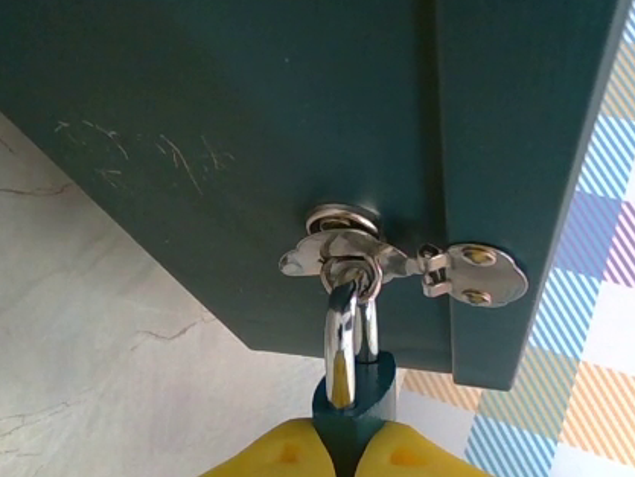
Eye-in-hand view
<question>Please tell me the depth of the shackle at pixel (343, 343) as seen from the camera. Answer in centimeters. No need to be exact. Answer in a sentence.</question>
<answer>The depth of the shackle at pixel (343, 343) is 8 cm.</answer>
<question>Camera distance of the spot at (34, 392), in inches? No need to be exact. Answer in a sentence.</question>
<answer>In this image, the depth of the spot at (34, 392) is roughly 5 in.</answer>
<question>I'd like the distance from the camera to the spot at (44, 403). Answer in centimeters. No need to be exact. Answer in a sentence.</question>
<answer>The depth of the spot at (44, 403) is 14 cm.</answer>
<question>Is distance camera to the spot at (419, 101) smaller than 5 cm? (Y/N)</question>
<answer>N</answer>
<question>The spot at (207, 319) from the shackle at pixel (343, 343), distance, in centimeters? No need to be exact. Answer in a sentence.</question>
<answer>The straight-line distance between the spot at (207, 319) and the shackle at pixel (343, 343) is 12 cm.</answer>
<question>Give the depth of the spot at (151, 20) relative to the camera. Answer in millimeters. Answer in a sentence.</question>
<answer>The estimated depth of the spot at (151, 20) from the camera is 63 mm.</answer>
